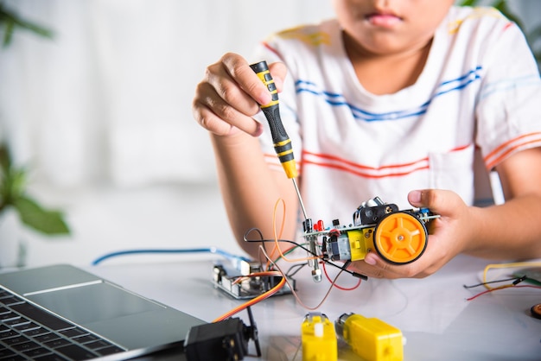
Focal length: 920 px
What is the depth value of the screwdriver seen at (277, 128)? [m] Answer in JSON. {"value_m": 0.741}
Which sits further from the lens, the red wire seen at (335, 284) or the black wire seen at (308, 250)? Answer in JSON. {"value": "red wire"}
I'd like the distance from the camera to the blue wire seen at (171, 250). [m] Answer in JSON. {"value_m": 0.916}
